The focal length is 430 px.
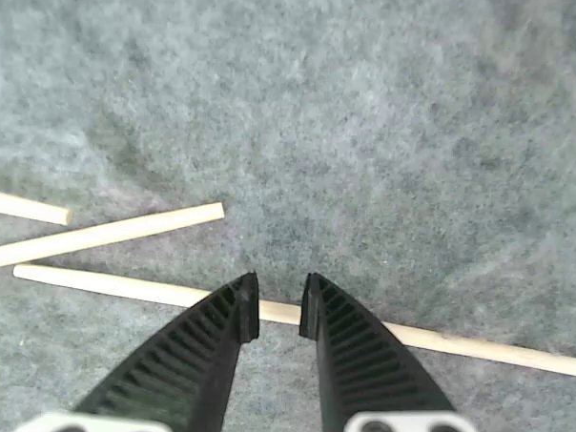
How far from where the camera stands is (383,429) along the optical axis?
72mm

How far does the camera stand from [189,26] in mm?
115

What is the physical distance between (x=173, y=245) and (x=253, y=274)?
0.085ft

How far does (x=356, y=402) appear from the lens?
3.22 inches

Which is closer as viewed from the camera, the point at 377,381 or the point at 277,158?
the point at 377,381

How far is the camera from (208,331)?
10.0cm

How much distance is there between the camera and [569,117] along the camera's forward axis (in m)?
0.13

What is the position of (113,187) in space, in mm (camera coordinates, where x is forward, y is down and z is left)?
(125, -8, 50)

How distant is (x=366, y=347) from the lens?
0.10 metres

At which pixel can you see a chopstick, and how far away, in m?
(472, 345), 0.138 m

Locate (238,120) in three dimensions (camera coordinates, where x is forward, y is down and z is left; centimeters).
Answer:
(12.2, -2.7, 1.4)

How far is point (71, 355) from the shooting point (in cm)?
13.8

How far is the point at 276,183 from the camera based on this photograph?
12.8cm

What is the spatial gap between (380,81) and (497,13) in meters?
0.04

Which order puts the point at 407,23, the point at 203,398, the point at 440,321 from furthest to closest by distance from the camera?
the point at 440,321 → the point at 407,23 → the point at 203,398

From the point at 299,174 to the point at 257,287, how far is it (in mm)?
36

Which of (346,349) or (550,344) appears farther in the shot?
(550,344)

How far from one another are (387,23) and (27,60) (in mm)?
97
